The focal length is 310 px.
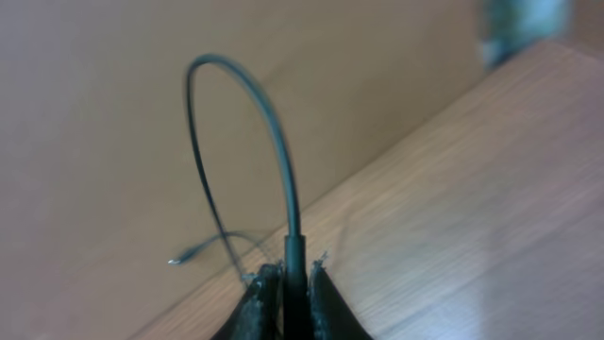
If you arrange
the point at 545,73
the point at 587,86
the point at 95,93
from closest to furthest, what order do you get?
the point at 95,93 → the point at 587,86 → the point at 545,73

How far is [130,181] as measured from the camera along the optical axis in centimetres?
29.3

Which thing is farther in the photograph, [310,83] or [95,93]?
[310,83]

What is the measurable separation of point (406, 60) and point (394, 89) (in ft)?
0.099

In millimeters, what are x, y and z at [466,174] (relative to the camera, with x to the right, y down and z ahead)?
(173, 6, 315)

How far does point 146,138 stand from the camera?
0.268 m

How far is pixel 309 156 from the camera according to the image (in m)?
0.340

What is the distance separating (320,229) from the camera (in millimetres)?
379

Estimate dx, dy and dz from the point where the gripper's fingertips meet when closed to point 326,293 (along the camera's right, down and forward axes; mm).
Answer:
(7, -5, -21)

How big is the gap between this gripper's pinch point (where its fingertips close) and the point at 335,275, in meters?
0.262

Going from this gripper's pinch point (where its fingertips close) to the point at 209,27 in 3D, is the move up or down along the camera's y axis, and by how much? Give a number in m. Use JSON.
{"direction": "up", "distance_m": 0.138}

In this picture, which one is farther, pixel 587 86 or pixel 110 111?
pixel 587 86

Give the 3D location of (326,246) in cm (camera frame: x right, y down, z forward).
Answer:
(3.2, 9.2, 36.4)

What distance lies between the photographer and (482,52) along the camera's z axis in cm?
31.7

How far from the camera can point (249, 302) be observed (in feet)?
0.220

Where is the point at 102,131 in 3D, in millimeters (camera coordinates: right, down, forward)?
(-163, -31, 252)

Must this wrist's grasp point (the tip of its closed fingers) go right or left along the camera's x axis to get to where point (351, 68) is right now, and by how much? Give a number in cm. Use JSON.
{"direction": "right", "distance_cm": 4.9}

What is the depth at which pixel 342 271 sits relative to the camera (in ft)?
1.107

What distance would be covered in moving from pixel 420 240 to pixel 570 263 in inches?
4.53

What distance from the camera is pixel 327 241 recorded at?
365 mm

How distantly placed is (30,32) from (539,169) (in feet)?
1.360

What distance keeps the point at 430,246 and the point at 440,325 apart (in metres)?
0.070

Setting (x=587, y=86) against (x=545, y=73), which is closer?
(x=587, y=86)

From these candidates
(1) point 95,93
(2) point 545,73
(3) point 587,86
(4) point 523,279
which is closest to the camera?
(1) point 95,93

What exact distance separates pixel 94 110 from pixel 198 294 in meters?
0.301

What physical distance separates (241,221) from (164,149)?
0.139 meters

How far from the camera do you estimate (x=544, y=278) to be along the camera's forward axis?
0.800 ft
